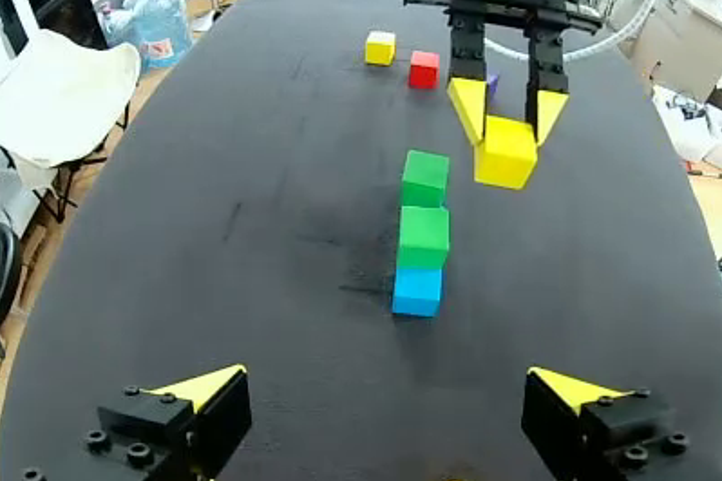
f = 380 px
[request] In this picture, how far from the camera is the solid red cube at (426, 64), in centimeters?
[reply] 38.5 cm.
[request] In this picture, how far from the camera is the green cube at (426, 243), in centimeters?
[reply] 23.2 cm.
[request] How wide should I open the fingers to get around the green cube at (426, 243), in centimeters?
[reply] 2.9 cm.
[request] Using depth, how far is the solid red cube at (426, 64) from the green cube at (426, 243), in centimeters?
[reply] 24.6 cm.
